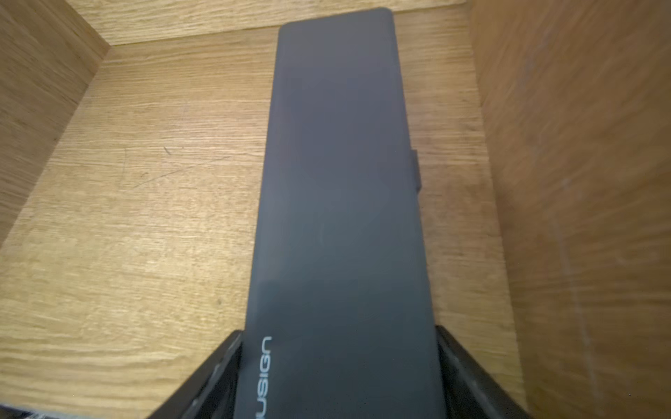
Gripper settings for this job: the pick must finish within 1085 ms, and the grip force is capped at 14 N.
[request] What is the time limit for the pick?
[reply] 1085 ms
[request] Need to know if the spot at (x=101, y=148) is further from the camera than the black case seen at (x=341, y=203). Write 1 for yes and 0 for no.
[reply] 1
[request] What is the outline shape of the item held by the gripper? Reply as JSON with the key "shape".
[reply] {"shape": "rectangle"}
[request] Quick one: the spot at (x=126, y=20) or the spot at (x=547, y=218), which is farther out from the camera?
[reply] The spot at (x=126, y=20) is the farther one.
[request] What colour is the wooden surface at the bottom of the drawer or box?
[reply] The wooden surface is light brown.
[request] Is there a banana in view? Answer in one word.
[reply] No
